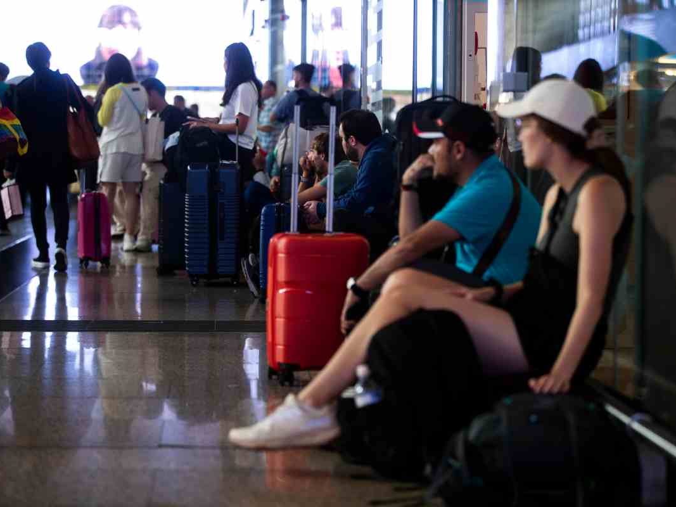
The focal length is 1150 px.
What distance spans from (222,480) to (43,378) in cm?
176

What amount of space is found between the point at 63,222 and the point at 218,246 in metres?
1.80

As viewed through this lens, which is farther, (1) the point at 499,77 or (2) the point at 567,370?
(1) the point at 499,77

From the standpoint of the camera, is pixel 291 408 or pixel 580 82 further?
pixel 580 82

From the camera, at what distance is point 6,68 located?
12696 mm

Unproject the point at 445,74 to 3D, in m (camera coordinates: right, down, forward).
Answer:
(0.70, -1.17, 7.49)

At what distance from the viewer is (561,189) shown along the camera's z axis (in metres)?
3.44

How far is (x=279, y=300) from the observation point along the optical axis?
4.55 meters

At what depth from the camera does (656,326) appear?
3416 mm

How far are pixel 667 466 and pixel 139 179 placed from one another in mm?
8520

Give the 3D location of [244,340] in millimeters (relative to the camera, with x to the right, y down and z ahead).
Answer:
(-482, 448, 5948)

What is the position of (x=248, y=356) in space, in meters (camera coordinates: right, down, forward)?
(-0.43, 0.49, 5.45)

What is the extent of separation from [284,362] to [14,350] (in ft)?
5.49

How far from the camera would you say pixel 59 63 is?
1987 cm

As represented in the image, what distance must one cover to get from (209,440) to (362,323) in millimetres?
728

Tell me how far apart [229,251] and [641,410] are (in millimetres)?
5120

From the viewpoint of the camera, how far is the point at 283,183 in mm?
8921

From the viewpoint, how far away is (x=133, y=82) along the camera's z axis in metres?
10.6

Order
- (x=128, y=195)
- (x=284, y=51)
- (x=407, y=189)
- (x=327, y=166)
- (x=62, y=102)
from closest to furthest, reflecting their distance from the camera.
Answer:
(x=407, y=189) → (x=327, y=166) → (x=62, y=102) → (x=128, y=195) → (x=284, y=51)

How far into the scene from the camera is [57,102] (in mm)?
9043

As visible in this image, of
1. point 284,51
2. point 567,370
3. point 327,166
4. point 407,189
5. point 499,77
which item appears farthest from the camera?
point 284,51

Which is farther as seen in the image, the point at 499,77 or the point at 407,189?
the point at 499,77

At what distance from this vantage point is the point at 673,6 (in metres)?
3.36
